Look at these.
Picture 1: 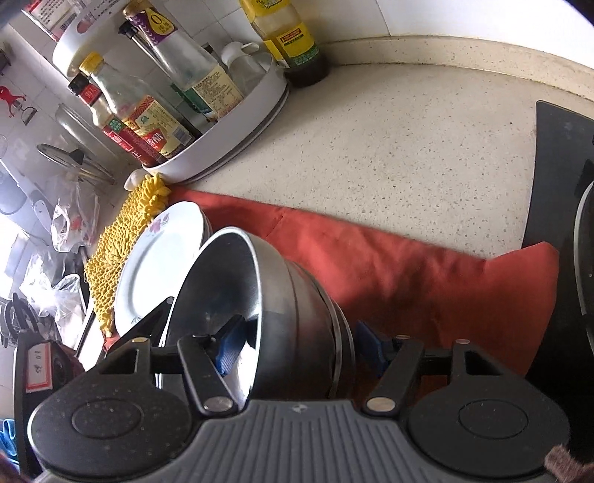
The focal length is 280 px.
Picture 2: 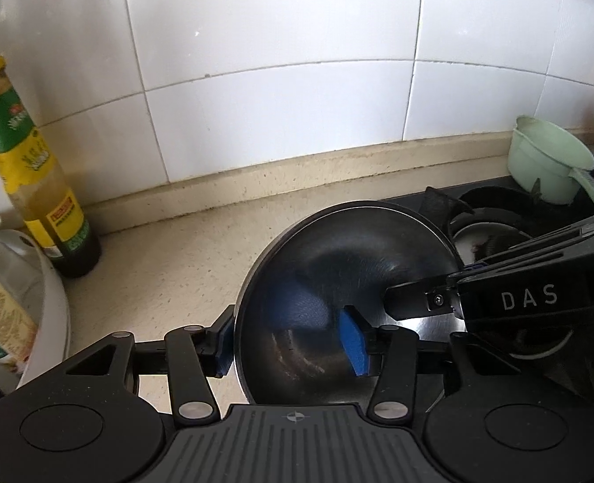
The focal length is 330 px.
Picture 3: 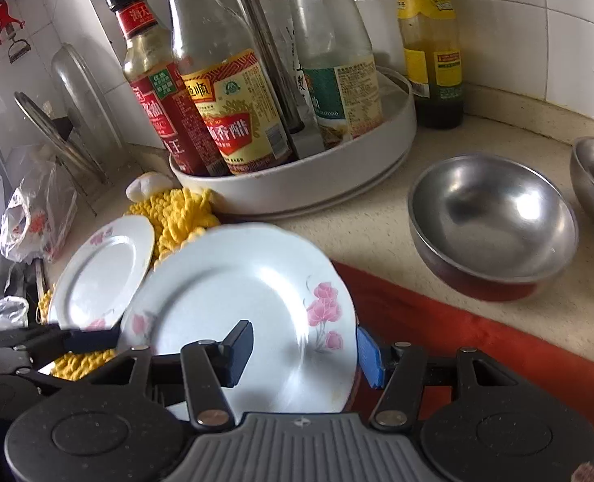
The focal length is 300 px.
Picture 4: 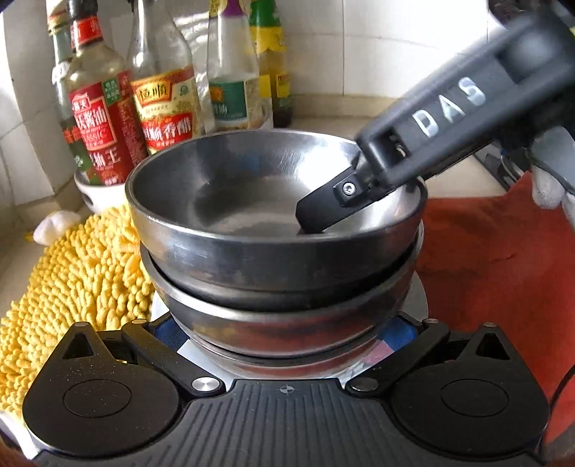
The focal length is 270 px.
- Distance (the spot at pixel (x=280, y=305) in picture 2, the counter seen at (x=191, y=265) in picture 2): 0.239 meters
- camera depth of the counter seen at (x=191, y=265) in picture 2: 0.352 meters
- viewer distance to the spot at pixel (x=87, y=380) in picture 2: 0.062 meters
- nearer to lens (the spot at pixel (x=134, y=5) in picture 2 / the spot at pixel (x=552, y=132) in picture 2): the spot at pixel (x=134, y=5) in picture 2
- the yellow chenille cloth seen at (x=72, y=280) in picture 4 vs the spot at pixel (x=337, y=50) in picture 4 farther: the spot at pixel (x=337, y=50) in picture 4
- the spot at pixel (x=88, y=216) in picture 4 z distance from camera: 0.279 meters
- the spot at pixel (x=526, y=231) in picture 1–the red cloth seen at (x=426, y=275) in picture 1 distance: 0.085 meters
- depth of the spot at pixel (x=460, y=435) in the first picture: 0.042 meters
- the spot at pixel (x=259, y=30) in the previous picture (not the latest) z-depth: 0.264 meters
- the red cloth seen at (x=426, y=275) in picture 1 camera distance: 0.170 meters
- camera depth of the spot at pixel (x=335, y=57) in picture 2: 0.334 meters
